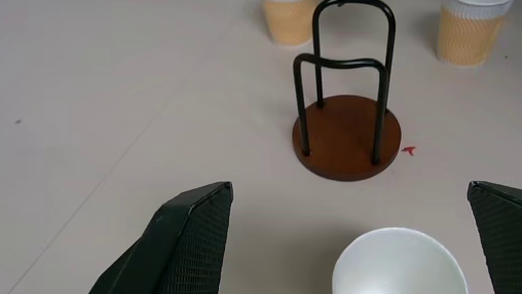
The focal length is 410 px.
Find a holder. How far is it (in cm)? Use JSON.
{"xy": [342, 119], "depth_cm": 39.4}
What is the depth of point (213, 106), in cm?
43.0
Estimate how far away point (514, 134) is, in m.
0.378
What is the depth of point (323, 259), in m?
0.317
